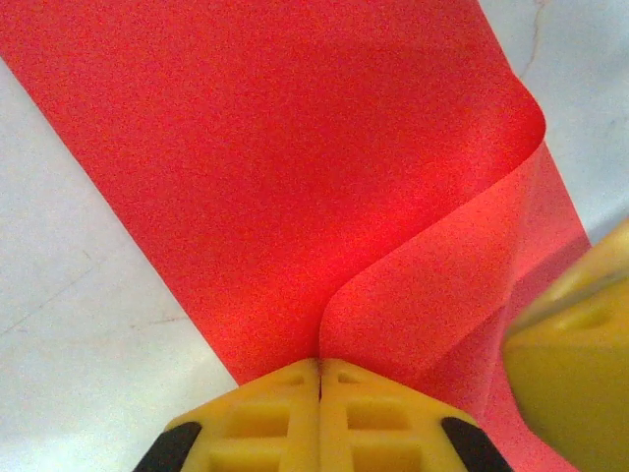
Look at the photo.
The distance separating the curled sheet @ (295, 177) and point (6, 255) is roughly 0.064 m.
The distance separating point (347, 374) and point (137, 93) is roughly 0.075 m.
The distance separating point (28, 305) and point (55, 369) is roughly 0.015 m.
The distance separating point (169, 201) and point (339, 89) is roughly 0.047 m.
